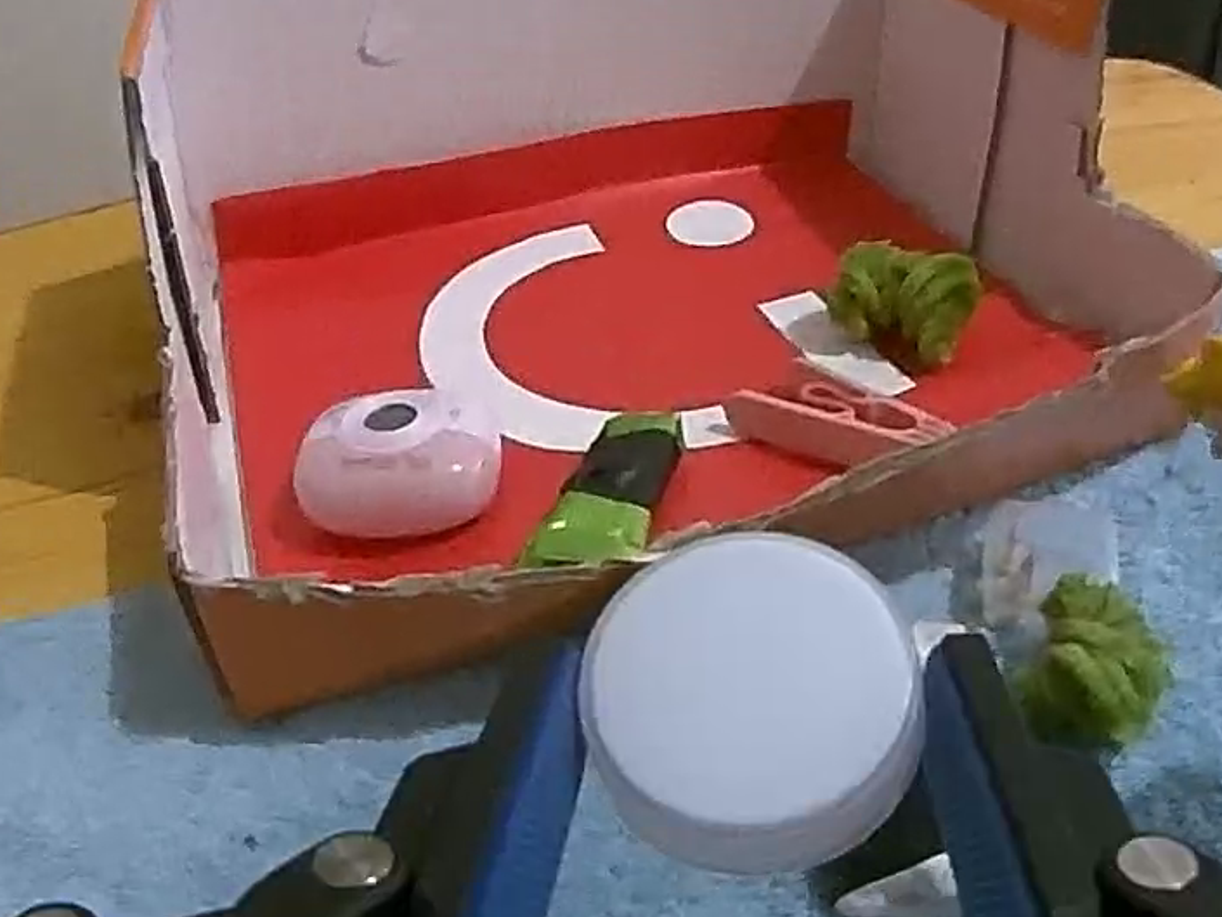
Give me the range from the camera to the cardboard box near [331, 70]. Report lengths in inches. 13.0
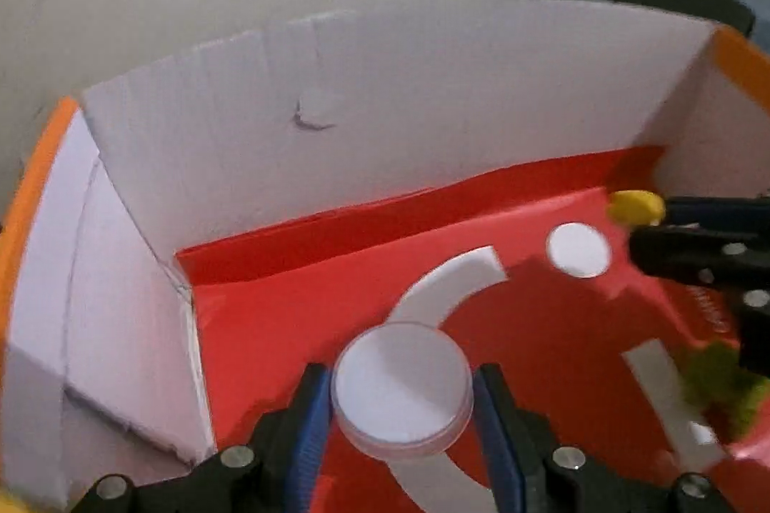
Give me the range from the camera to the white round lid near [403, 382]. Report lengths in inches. 4.4
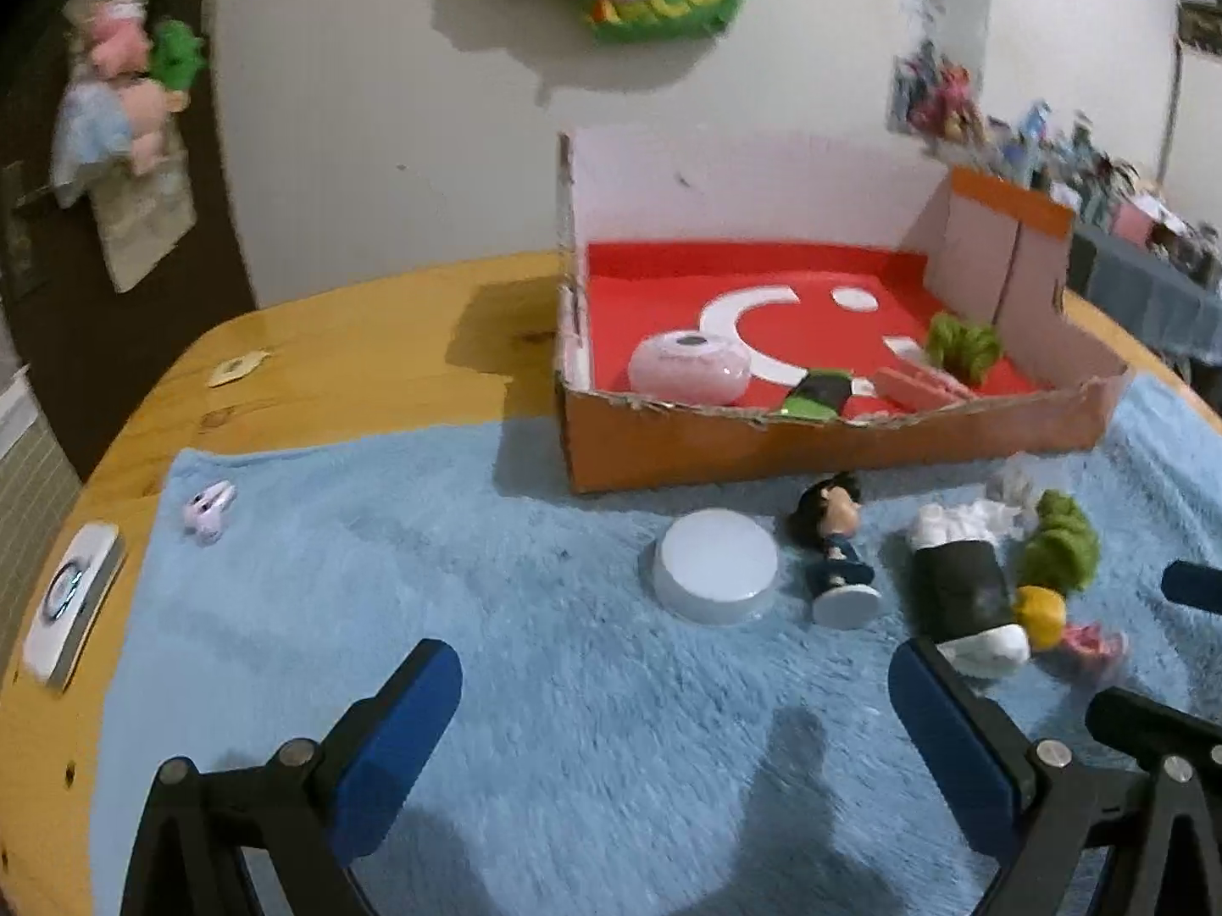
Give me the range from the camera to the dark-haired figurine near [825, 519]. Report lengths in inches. 6.4
